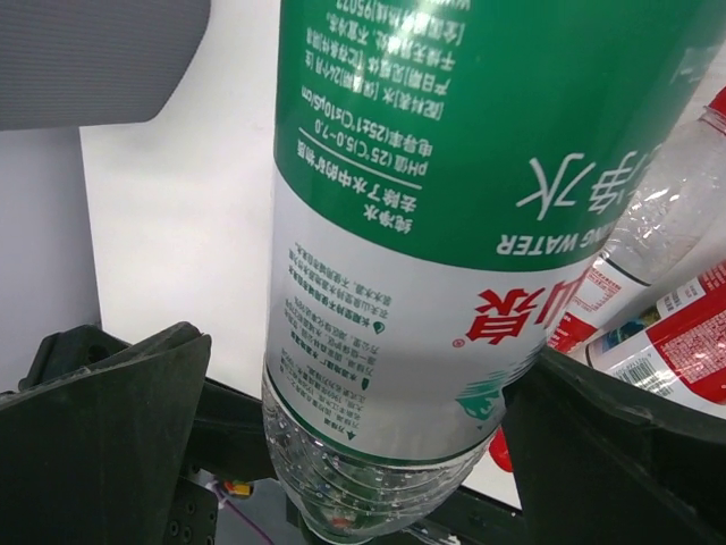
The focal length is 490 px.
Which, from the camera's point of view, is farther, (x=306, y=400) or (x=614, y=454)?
(x=306, y=400)

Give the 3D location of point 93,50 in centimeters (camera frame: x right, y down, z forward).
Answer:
(-21.7, -17.9, 38.6)

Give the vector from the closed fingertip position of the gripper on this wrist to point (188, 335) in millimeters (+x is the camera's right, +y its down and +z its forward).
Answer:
(-43, 0, -15)

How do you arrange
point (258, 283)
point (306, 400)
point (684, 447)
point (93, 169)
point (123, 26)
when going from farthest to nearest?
1. point (93, 169)
2. point (258, 283)
3. point (123, 26)
4. point (306, 400)
5. point (684, 447)

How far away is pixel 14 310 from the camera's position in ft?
2.057

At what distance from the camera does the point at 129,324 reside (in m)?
0.643

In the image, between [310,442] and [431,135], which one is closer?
[431,135]

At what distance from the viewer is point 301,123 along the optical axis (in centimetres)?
7.3

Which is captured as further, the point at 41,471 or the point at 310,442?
the point at 310,442

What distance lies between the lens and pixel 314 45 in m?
0.065

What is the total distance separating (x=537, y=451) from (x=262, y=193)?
1.292ft

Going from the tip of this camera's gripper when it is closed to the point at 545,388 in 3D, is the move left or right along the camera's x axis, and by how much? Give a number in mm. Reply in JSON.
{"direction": "right", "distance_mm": 44}

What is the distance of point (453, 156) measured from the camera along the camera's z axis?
6.4 centimetres

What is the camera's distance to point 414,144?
0.211ft

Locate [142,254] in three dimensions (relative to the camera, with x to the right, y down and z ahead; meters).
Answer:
(-0.270, -0.022, 0.593)

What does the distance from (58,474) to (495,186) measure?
0.079 metres

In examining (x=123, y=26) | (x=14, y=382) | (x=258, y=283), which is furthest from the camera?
(x=14, y=382)

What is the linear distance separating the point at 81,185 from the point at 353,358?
2.306 feet

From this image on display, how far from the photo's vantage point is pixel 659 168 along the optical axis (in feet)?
0.855

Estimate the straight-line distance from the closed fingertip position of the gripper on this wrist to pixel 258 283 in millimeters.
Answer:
359

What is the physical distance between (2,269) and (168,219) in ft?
0.813

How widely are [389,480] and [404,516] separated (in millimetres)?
21

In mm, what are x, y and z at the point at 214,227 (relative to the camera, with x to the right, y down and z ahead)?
(-155, -47, 510)

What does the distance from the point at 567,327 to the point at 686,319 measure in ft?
0.189

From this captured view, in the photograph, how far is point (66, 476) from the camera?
7.7 centimetres

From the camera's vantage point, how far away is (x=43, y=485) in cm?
7.2

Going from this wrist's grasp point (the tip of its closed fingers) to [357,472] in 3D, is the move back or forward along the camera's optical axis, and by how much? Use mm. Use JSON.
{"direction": "back", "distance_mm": 37}
